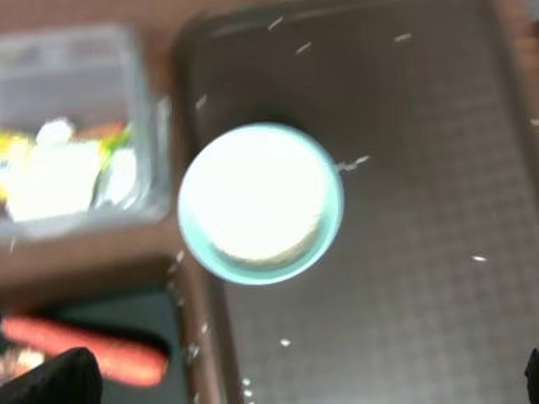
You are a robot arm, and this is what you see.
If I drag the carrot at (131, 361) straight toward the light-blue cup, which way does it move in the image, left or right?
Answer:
right
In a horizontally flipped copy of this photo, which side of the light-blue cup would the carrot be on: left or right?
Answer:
right
